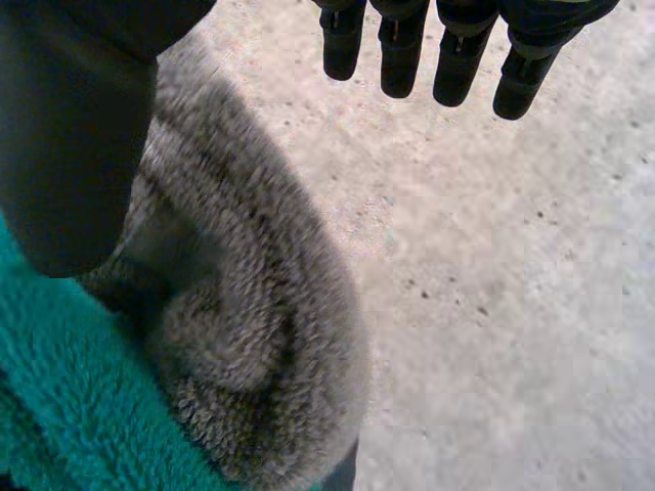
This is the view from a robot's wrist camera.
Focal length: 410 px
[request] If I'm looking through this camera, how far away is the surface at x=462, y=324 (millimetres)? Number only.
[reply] 505
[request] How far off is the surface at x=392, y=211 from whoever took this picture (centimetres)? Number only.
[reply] 52.5
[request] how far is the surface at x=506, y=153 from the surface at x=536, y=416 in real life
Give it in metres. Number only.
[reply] 0.330
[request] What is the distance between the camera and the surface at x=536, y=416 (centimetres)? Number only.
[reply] 48.7
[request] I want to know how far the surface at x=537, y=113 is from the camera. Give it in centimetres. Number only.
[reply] 52.3
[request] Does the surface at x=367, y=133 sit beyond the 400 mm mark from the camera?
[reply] yep
